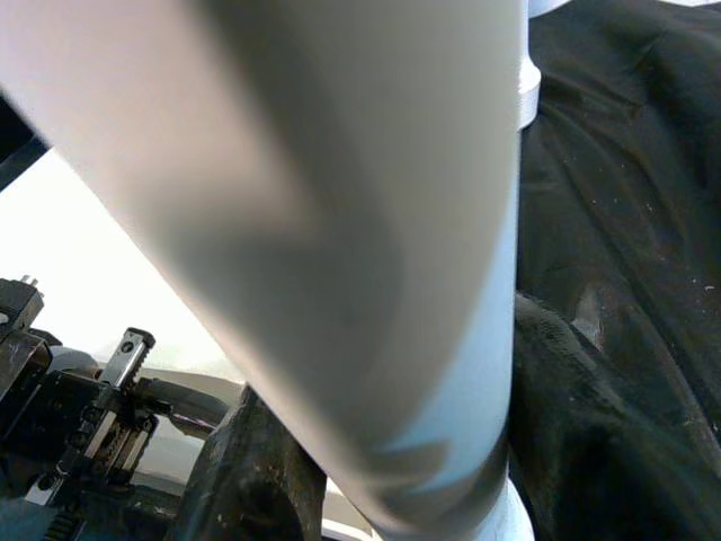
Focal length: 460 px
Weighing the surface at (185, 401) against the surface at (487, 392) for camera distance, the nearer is the surface at (487, 392).
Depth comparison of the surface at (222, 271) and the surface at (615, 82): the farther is the surface at (615, 82).
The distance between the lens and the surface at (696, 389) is 0.219 m.
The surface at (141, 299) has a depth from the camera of 0.290 m.
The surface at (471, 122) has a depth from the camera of 0.046 m.
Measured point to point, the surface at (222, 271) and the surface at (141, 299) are 0.270 m apart.
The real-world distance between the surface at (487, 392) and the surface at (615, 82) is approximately 0.381 m.
